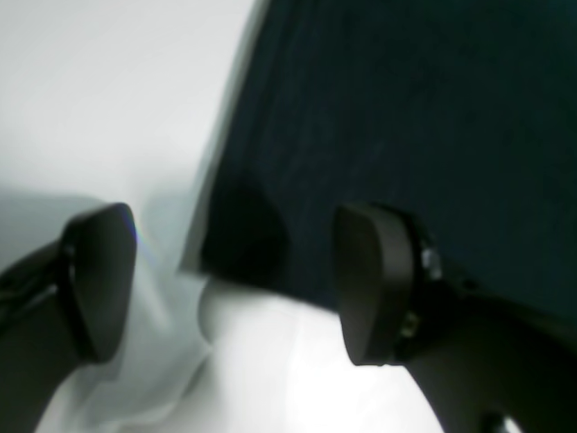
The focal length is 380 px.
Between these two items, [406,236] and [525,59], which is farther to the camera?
[525,59]

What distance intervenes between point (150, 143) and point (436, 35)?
143 mm

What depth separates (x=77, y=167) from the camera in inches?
4.43

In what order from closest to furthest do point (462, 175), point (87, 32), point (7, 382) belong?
point (7, 382), point (87, 32), point (462, 175)

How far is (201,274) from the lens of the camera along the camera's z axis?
0.12 metres

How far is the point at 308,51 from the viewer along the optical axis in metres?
0.16

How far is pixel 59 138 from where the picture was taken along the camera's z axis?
0.11 metres

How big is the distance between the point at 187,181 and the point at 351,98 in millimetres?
78

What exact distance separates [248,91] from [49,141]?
2.79 inches

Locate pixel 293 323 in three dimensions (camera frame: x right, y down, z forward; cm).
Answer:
(0.1, 3.7, 12.9)

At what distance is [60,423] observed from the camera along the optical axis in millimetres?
97

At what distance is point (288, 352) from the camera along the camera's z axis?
12.6 centimetres

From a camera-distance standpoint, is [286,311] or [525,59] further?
[525,59]

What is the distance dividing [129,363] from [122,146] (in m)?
0.07

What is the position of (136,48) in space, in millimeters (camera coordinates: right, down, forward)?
(-53, -59, 128)

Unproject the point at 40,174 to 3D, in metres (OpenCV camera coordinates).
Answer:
(-0.077, -0.013, 0.108)

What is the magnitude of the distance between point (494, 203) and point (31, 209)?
0.18 m

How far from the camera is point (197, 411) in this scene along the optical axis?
4.39 inches

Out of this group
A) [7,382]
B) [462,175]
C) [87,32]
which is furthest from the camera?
[462,175]

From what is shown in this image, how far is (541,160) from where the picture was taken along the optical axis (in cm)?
20.1

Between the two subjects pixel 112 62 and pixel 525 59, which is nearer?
pixel 112 62

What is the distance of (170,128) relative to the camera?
12.7cm
